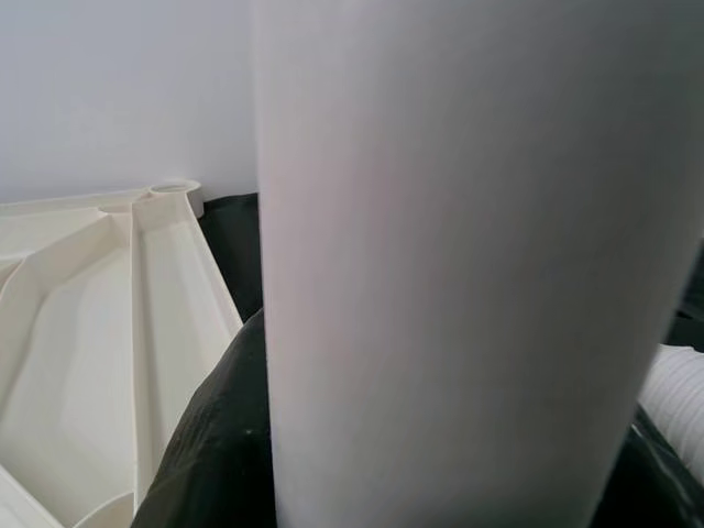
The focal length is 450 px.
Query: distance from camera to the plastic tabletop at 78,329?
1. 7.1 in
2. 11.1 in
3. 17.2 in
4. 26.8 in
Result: 2. 11.1 in
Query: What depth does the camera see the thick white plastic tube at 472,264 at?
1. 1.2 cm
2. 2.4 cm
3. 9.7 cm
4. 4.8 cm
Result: 4. 4.8 cm
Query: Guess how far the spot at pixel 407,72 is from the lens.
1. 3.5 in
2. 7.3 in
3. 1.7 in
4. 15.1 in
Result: 3. 1.7 in
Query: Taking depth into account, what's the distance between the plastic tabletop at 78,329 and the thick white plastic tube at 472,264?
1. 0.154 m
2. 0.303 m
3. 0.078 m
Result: 2. 0.303 m
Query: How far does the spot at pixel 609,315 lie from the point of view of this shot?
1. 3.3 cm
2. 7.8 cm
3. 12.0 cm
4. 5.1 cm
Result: 4. 5.1 cm
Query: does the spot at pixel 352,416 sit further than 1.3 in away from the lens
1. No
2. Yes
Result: 2. Yes
